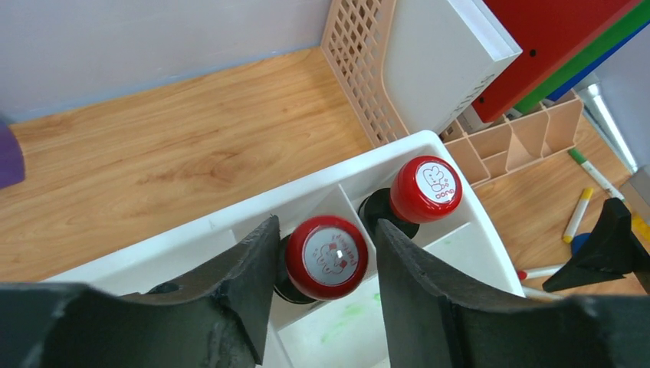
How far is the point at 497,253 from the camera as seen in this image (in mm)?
185

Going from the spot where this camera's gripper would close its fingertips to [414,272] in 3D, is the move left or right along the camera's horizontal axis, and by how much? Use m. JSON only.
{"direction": "right", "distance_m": 0.024}

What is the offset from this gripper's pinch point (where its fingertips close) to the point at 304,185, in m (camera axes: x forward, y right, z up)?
(0.021, -0.012, 0.018)

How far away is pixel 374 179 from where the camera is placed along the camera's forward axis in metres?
0.206

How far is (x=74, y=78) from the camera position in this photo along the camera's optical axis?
39.7cm

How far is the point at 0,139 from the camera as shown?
0.368 meters

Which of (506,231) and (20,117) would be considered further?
(506,231)

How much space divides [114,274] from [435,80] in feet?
1.132

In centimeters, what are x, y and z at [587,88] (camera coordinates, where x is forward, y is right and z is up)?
(66.3, 51.9, 20.0)

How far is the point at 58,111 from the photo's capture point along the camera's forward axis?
41.9cm

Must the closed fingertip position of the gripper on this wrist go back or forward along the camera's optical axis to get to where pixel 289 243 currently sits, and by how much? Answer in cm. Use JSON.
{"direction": "back", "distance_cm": 2.0}

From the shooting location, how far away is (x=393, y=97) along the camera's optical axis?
435 millimetres

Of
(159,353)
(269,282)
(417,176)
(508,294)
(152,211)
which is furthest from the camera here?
(152,211)

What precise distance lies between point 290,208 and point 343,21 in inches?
15.17

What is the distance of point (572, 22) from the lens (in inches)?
12.47

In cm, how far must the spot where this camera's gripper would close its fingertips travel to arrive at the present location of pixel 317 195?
3.3

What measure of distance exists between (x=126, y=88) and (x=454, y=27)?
419 millimetres

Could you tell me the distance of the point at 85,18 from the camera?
34.3 cm

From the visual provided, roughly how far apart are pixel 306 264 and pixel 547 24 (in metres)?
0.367

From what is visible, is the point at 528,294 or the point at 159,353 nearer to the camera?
the point at 159,353

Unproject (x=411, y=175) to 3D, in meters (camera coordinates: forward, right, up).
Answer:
(0.171, 0.041, 0.006)

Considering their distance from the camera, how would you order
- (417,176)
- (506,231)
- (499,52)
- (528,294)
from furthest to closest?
(506,231) → (528,294) → (499,52) → (417,176)

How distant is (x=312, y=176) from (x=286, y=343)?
10.2 centimetres

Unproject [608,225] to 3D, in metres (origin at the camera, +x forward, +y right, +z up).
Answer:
(0.284, 0.241, -0.033)

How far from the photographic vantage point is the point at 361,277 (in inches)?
5.07

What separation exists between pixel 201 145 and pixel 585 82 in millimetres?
740
